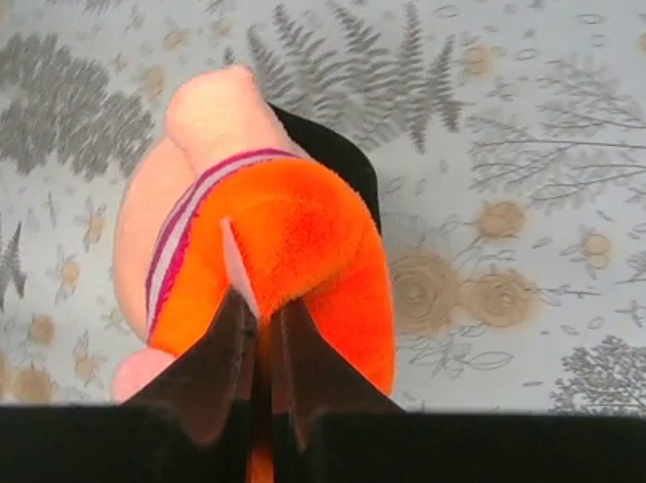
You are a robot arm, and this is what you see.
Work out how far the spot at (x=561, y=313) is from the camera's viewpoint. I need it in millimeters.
It's roughly 315 millimeters from the lens.
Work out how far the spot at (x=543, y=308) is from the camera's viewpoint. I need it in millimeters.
It's roughly 317 millimeters from the lens.
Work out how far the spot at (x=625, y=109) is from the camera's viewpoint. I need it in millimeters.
It's roughly 304 millimeters from the lens.
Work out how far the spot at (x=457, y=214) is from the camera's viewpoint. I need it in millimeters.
It's roughly 325 millimeters from the lens.
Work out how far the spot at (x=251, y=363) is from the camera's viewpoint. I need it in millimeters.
It's roughly 97 millimeters from the lens.
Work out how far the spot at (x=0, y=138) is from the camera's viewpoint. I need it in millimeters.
It's roughly 395 millimeters from the lens.
